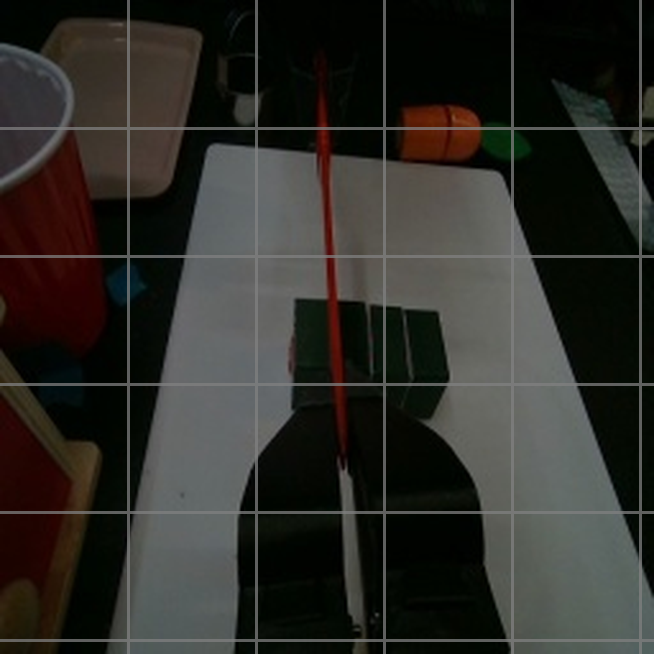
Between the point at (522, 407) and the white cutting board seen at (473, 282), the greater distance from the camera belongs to the white cutting board seen at (473, 282).
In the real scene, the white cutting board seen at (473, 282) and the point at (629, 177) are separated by 50 centimetres, point to point.
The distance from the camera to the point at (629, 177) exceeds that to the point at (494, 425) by 37 centimetres.
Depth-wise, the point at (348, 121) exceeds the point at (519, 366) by 13 centimetres.
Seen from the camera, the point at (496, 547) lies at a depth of 21 centimetres.
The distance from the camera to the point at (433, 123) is 36 centimetres.
